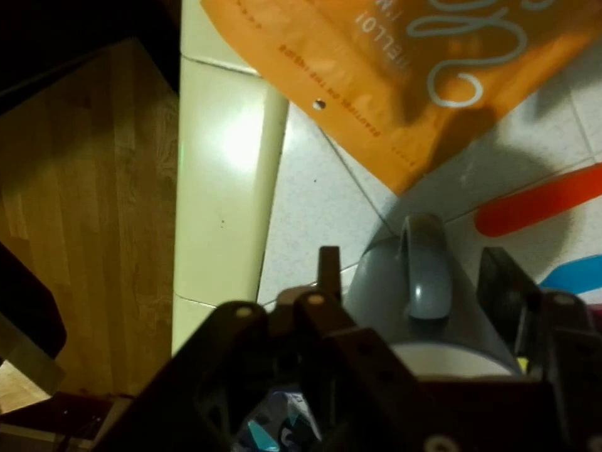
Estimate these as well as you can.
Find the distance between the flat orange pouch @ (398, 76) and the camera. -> 202 millimetres
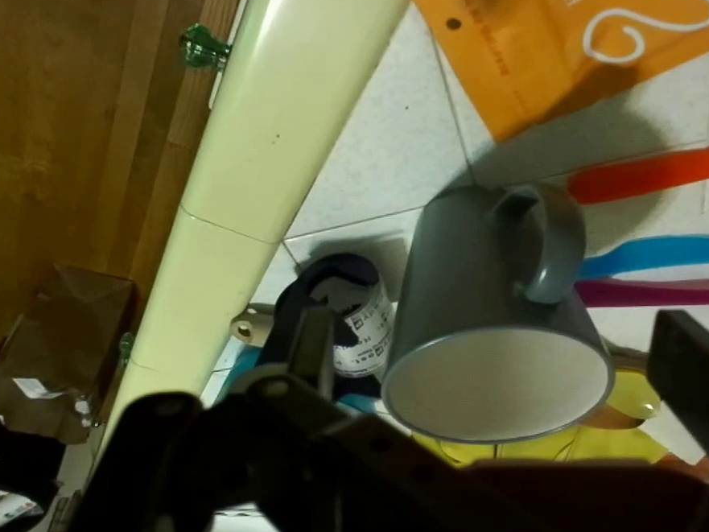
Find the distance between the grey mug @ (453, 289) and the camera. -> 238 millimetres
